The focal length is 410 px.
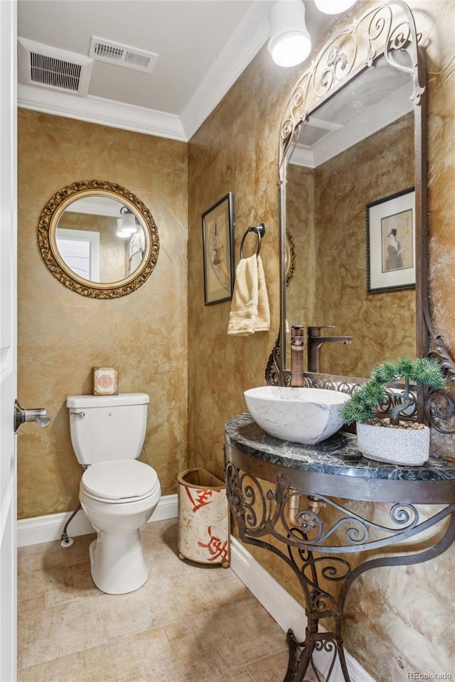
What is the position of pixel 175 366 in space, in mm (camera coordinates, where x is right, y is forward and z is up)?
(-348, 2734, -173)

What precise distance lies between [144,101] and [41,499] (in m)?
2.45

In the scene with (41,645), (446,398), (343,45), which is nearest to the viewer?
(446,398)

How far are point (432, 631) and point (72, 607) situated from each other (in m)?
1.47

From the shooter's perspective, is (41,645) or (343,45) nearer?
(343,45)

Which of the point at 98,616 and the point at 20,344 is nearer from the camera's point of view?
the point at 98,616

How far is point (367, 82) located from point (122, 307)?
183 cm

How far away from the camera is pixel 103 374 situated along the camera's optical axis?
96.7 inches

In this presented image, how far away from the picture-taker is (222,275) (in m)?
2.21

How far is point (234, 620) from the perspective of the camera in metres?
1.70

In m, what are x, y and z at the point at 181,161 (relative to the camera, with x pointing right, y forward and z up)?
(-0.31, 2.76, 1.20)

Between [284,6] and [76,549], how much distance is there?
2.65m

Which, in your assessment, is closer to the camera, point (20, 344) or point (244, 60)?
point (244, 60)

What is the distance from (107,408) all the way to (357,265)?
5.36 ft

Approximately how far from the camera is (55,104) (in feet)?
7.85

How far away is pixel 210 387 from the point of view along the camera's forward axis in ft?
7.84

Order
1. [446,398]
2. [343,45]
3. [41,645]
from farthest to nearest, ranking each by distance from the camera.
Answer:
[41,645] → [343,45] → [446,398]

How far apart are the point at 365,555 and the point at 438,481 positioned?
19.7 inches

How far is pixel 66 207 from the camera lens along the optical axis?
8.00ft

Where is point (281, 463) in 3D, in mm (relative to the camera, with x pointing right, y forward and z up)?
(133, 1003, -299)

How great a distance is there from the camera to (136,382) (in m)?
2.62

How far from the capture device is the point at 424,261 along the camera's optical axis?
107cm

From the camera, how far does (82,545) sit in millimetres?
2324
